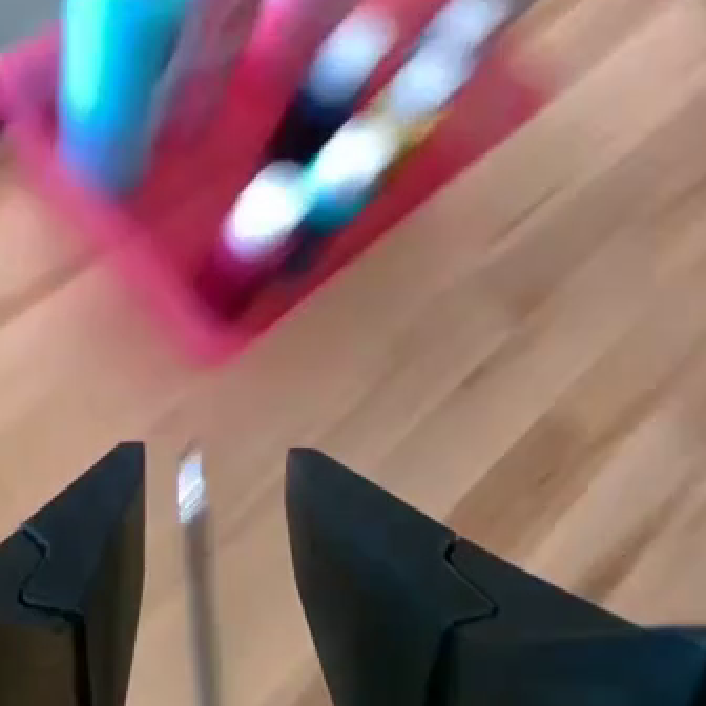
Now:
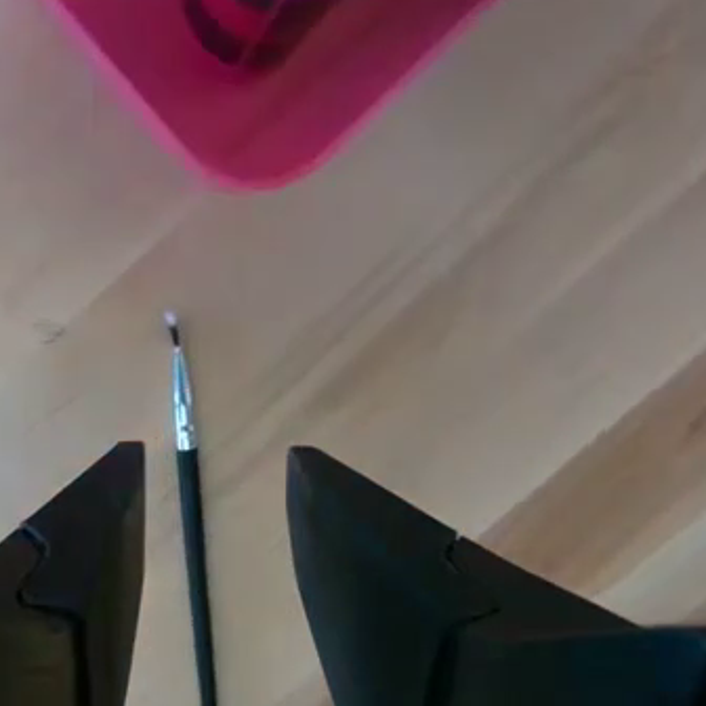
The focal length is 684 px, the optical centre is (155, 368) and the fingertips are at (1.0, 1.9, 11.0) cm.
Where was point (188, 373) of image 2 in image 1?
[201, 466]
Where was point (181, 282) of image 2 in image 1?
[198, 418]
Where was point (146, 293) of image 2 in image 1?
[178, 423]
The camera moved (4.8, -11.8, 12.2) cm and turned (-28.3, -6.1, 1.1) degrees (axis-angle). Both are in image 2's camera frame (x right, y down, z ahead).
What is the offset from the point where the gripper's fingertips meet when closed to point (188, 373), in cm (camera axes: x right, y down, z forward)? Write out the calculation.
In image 1: (201, 466)
Lens distortion: small
Corrected for the turn = (201, 466) rotated by (28.3, 6.1, -1.1) degrees = (280, 114)
Disparity in y = 114 - 373 = -259 px
Pixels from centre = 114 - 368 = -254 px
Depth = (focal length * move down - pixels from centre * move ahead) / disparity = (684 * (-11.8) - (-254) * 12.2) / (-259) = (-8071.2 - (-3098.8)) / (-259) = -4972.4 / (-259) = 19.2 cm
Right of the camera = (x - centre x) * depth / focal length = (188 - 155) * 19.2 / 684 = 0.9 cm
Down from the camera = (y - centre y) * depth / focal length = (373 - 368) * 19.2 / 684 = 0.1 cm
Offset = (right, down, depth) - fingertips = (0.9, 0.1, 19.2) - (1.0, 1.9, 11.0) = (-0.1, -1.8, 8.2) cm
If I closed now, would that point be between the fingertips? no
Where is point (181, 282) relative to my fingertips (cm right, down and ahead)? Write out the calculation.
In image 1: (198, 418)
Lens distortion: small
Corrected for the turn = (198, 418) rotated by (28.3, 6.1, -1.1) degrees = (279, 58)
Disparity in y = 58 - 282 = -224 px
Pixels from centre = 58 - 368 = -310 px
Depth = (focal length * move down - pixels from centre * move ahead) / disparity = (684 * (-11.8) - (-310) * 12.2) / (-224) = (-8071.2 - (-3782)) / (-224) = -4289.2 / (-224) = 19.1 cm
Right of the camera = (x - centre x) * depth / focal length = (181 - 155) * 19.1 / 684 = 0.7 cm
Down from the camera = (y - centre y) * depth / focal length = (282 - 368) * 19.1 / 684 = -2.4 cm
Offset = (right, down, depth) - fingertips = (0.7, -2.4, 19.1) - (1.0, 1.9, 11.0) = (-0.3, -4.3, 8.1) cm
If I closed now, would that point be between the fingertips? no
